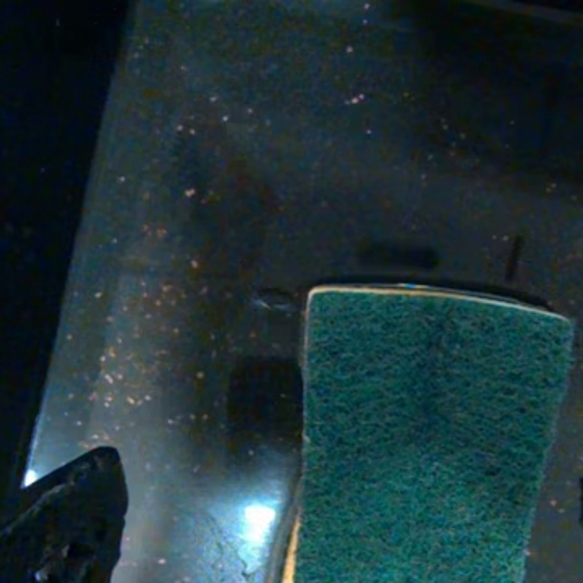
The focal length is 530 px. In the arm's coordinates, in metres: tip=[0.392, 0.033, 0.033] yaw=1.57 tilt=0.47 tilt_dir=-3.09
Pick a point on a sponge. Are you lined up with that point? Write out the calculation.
Sponge: pixel (438, 363)
Spot straight below the gripper: (350, 460)
Gap right in the picture ≈ 0.017 m
Gap up in the picture ≈ 0.020 m
Picture right, in the arm's axes = (cos(yaw), sin(yaw)) = (cos(1.57), sin(1.57)) = (0.001, 1.000)
Picture up, in the arm's axes = (-sin(yaw), cos(yaw)) = (-1.000, 0.001)
Move = gap right × picture right + gap up × picture up = 0.017 × (0.001, 1.000) + 0.020 × (-1.000, 0.001) = (-0.020, 0.017) m
New position = tip + move = (0.392, 0.033) + (-0.020, 0.017) = (0.372, 0.050) m
Length of the move = √((-0.020)² + 0.017²) = 0.026 m
Lined up (within 0.02 m)? 0.026 ≥ 0.02, so no
